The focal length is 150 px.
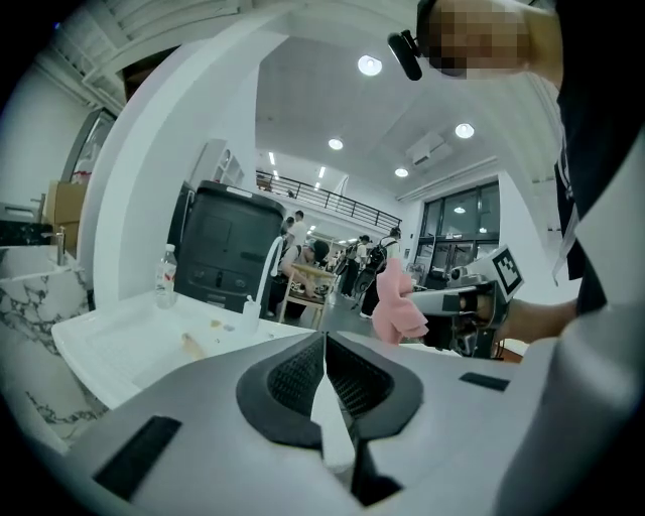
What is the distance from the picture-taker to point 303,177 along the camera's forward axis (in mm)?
6485

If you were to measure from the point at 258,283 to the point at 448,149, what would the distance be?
693.3cm

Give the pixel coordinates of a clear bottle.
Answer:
(167, 274)

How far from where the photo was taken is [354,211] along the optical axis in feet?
24.351

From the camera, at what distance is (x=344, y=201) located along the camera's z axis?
7.290 metres

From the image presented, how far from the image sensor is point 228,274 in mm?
761

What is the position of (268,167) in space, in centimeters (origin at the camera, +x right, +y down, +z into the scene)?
(-239.7, -390.5, 590.6)

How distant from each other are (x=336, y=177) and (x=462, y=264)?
257.16 inches

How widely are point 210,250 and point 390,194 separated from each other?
354.99 inches

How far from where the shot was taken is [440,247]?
18.548 feet

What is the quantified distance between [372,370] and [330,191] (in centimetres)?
763.6

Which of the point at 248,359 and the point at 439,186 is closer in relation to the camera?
the point at 248,359

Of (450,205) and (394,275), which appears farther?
(450,205)

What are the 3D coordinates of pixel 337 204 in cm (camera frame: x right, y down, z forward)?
(68.6, -258.5, 721.8)

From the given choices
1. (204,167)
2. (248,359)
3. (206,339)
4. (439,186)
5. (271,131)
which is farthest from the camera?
(439,186)

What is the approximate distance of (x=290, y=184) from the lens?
641.1 cm

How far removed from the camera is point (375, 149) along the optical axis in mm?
5290

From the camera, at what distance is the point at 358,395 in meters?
0.069

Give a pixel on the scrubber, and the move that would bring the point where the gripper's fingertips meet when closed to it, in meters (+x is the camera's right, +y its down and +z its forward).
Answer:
[397, 302], offset (0.083, 0.004, 0.061)
